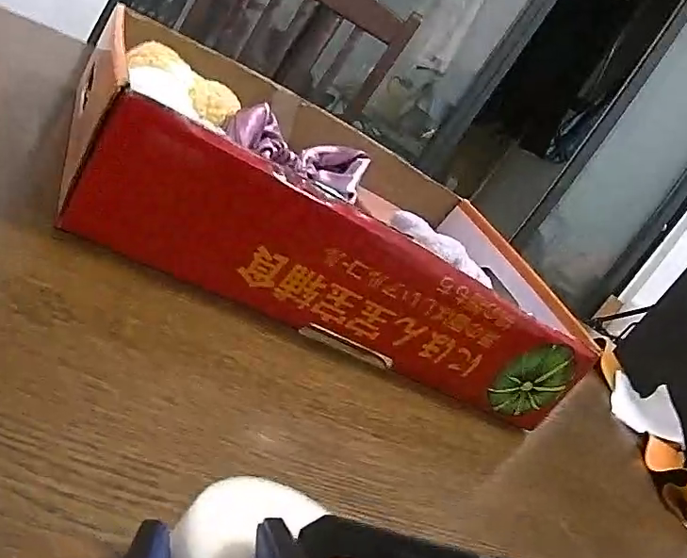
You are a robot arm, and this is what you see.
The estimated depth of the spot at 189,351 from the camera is 276 millimetres.
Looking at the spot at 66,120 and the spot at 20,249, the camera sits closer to the spot at 20,249.
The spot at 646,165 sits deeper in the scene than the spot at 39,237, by 2400 millimetres.
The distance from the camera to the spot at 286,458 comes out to 255 millimetres.
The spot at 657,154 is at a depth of 2659 millimetres.
